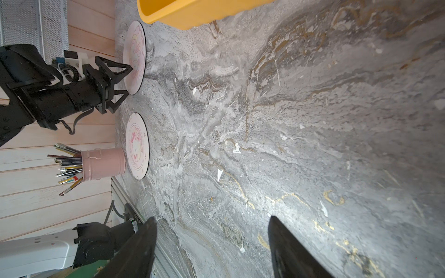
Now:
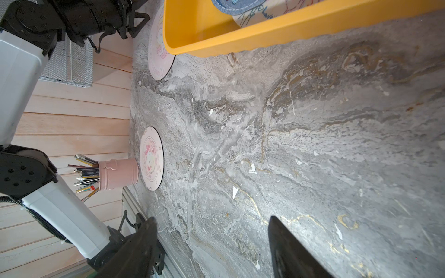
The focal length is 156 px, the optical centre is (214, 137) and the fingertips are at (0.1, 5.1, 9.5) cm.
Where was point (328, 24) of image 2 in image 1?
out of view
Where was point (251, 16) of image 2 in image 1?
out of view
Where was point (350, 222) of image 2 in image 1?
[336, 198]
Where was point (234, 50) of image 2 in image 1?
[216, 16]
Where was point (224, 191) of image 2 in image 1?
[208, 174]
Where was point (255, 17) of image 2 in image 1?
out of view
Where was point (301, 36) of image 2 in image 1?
out of view
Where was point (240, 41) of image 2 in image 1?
[219, 1]
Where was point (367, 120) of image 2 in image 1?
[357, 84]
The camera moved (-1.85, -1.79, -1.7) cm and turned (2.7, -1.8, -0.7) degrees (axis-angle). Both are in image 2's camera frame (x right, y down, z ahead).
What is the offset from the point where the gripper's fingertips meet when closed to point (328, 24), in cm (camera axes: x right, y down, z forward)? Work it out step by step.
Same point in image 1: out of view, so can't triangulate
Depth by eye ≈ 13.5 cm
Right of the camera ≈ 9.9 cm
Down from the camera ≈ -9.2 cm
From the fingertips = (right, down, depth) − fingertips = (9.9, -9.2, 13.5) − (0.1, 5.1, 9.5) = (9.8, -14.3, 4.0) cm
Between the fingers? no
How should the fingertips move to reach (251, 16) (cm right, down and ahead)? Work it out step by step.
Same point in image 1: out of view, so can't triangulate
Depth by eye ≈ 21.1 cm
Right of the camera ≈ 5.0 cm
Down from the camera ≈ -15.4 cm
From the fingertips = (right, down, depth) − fingertips = (5.0, -15.4, 21.1) − (0.1, 5.1, 9.5) = (4.9, -20.5, 11.6) cm
Between the fingers? no
